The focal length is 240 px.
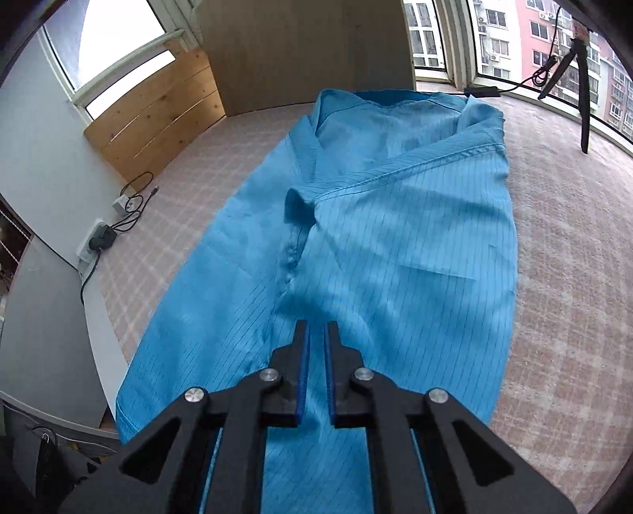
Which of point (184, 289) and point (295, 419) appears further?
point (184, 289)

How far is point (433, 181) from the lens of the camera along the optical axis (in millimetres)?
176

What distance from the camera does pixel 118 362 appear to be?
215 mm

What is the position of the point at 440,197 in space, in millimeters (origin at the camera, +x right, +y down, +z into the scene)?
(97, -50, 168)

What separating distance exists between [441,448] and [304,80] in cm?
56.6

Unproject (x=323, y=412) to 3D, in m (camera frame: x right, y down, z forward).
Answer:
(0.005, 0.083, 0.117)

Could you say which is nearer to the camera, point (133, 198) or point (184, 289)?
point (184, 289)

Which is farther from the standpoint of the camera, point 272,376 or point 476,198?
point 476,198

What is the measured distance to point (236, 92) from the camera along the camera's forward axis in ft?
1.700

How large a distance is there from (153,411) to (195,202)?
0.984 feet

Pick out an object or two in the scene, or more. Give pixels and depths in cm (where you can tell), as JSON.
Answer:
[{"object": "shirt", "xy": [396, 237], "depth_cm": 15.9}, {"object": "tripod", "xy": [582, 99]}]

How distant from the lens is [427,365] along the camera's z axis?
0.116m

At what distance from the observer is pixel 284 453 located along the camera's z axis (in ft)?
0.344

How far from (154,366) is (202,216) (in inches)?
8.40

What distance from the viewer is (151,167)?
0.516 m

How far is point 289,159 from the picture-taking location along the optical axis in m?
0.260

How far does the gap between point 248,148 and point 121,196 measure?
0.368m

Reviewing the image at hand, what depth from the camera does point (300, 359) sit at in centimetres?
8.8
